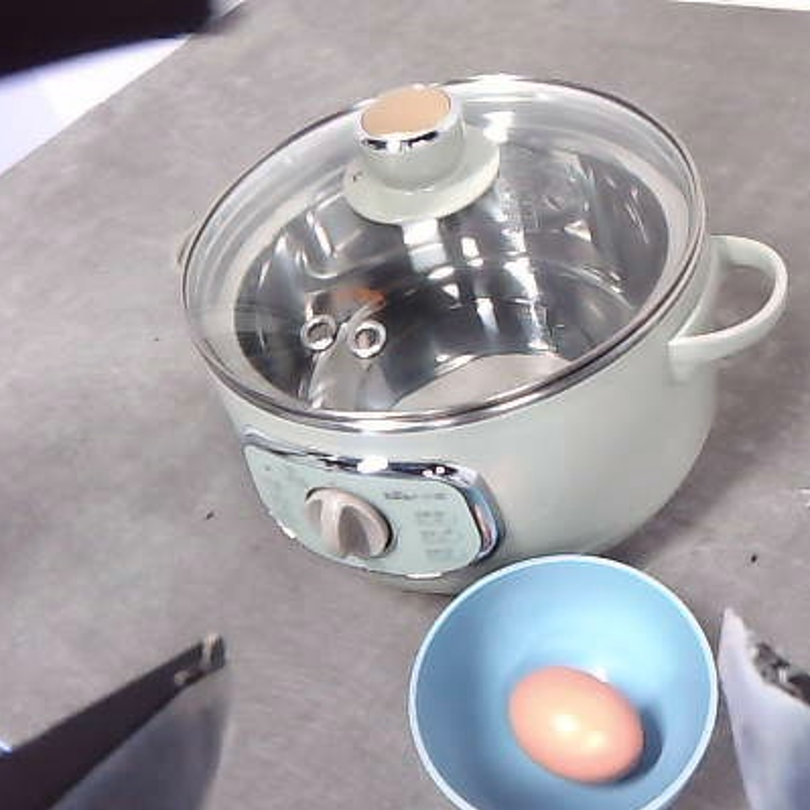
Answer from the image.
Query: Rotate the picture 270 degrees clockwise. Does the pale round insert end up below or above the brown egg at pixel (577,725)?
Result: below
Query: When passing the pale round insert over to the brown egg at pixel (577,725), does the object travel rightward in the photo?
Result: yes
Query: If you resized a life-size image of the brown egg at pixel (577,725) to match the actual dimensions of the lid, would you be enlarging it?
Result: yes
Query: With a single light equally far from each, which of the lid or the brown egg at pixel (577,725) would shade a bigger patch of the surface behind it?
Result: the lid
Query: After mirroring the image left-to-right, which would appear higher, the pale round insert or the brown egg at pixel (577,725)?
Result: the pale round insert
